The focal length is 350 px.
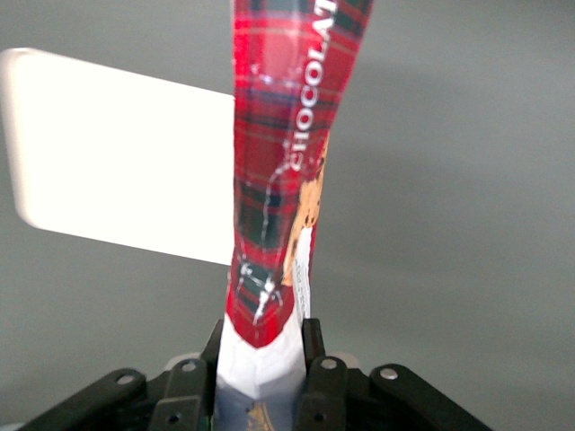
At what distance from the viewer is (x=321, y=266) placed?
526 millimetres

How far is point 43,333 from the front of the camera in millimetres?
603

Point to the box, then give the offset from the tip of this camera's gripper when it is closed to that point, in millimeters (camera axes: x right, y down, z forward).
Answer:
(283, 170), offset (11, -64, -83)

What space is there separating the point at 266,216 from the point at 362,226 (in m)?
0.435

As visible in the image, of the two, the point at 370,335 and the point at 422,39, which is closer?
the point at 422,39

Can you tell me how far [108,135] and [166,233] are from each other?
0.518 ft

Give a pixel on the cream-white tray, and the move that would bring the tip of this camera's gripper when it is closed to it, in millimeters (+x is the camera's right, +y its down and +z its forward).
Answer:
[118, 161], offset (-230, -136, 325)

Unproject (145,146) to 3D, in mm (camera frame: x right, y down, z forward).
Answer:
(-200, -102, 480)

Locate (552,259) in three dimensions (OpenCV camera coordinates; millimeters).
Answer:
(395, 60, 519)

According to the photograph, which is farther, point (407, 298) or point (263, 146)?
point (407, 298)

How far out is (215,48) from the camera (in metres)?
0.425

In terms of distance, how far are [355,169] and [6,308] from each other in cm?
61.6

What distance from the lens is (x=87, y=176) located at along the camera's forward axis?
19.60 inches

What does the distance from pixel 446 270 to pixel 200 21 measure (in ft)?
1.570

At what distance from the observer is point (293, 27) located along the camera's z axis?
0.069m

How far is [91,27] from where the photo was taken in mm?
418

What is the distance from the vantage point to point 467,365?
595 mm

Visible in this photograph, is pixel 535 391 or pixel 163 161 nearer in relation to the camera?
pixel 163 161

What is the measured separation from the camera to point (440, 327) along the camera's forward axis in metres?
0.565
